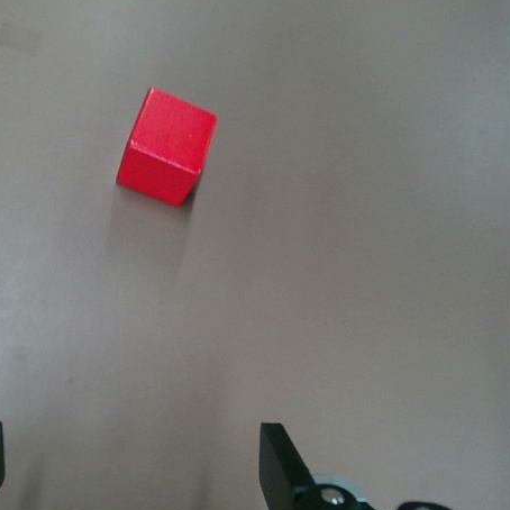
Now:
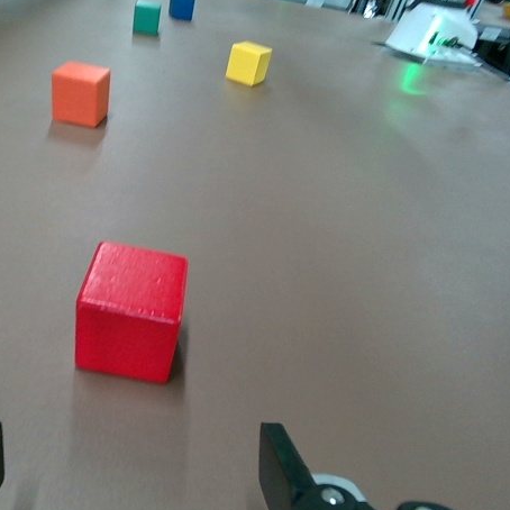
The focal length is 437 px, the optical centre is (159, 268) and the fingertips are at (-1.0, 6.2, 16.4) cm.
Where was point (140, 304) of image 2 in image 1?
[173, 153]
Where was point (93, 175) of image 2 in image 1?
out of view
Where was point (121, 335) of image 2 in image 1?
[155, 171]
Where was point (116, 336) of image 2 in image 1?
[151, 171]
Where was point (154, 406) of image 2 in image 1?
[167, 219]
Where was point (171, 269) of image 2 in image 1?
[201, 125]
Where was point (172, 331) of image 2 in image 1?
[192, 178]
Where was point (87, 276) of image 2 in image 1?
[137, 119]
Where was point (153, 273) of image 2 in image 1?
[187, 127]
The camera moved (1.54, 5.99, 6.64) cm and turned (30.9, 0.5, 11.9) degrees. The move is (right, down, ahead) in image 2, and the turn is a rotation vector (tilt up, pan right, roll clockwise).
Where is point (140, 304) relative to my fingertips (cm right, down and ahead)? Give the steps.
Match in image 1: (173, 153)
Lens distortion: small
With the camera's turn undone = (173, 153) rotated by (-30.9, -0.5, -11.9) degrees = (170, 393)
Disparity in y = 393 - 304 = 89 px
Pixels from centre = 393 - 268 = 125 px
Depth = (focal length * move down - pixels from centre * move ahead) / disparity = (437 * 5.99 - 125 * 6.64) / 89 = (2617.63 - 830) / 89 = 1787.63 / 89 = 20.1 cm
Right of the camera = (x - centre x) * depth / focal length = (140 - 159) * 20.1 / 437 = -0.9 cm
Down from the camera = (y - centre y) * depth / focal length = (304 - 268) * 20.1 / 437 = 1.7 cm
Offset = (right, down, depth) - fingertips = (-0.9, 1.7, 20.1) - (-1.0, 6.2, 16.4) = (0.1, -4.5, 3.7) cm
Is that point where the fingertips would close? no
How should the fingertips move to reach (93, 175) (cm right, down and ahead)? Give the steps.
Match in image 1: out of view, so can't triangulate
Depth by eye ≈ 38.5 cm
Right of the camera = (x - centre x) * depth / focal length = (93 - 159) * 38.5 / 437 = -5.8 cm
Down from the camera = (y - centre y) * depth / focal length = (175 - 268) * 38.5 / 437 = -8.2 cm
Offset = (right, down, depth) - fingertips = (-5.8, -8.2, 38.5) - (-1.0, 6.2, 16.4) = (-4.8, -14.4, 22.1) cm
Is that point where the fingertips would close? no
